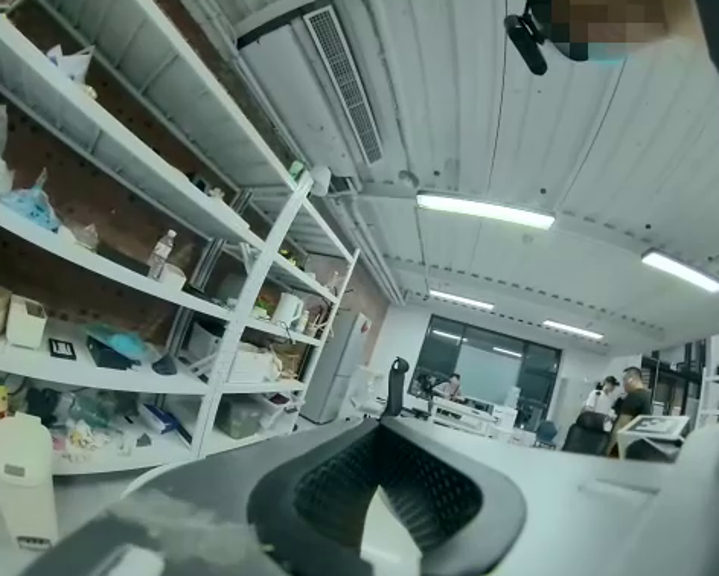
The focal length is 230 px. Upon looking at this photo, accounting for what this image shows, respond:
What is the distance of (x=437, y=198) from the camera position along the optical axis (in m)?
1.850

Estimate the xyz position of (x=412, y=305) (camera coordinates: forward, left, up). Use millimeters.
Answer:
(5738, -1339, -445)

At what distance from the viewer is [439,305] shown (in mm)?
5575

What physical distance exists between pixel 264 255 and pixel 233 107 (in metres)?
0.772

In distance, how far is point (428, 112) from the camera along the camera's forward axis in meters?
1.525

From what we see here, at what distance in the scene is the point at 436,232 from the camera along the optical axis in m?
3.024

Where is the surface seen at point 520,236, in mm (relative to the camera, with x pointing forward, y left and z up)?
(2385, -1917, 637)

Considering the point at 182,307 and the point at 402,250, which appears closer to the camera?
the point at 182,307

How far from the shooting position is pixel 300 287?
2182 millimetres

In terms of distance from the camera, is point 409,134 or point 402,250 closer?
point 409,134

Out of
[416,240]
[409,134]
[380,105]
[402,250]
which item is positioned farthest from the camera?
[402,250]

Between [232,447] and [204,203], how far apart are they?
144.6 cm

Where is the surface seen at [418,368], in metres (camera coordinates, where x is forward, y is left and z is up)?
(5.281, -1.422, -1.949)

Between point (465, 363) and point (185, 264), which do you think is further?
point (465, 363)

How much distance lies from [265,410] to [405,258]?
131.21 inches

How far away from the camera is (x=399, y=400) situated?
7.320ft

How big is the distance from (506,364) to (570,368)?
1.695m

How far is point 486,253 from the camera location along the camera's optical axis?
3.000 m

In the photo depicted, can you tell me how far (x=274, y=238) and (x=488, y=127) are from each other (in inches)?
69.35

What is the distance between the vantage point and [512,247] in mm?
2629

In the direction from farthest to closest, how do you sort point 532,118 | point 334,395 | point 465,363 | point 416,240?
point 465,363 → point 416,240 → point 334,395 → point 532,118

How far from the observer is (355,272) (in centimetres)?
389.5

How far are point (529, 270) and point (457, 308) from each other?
269.4 centimetres
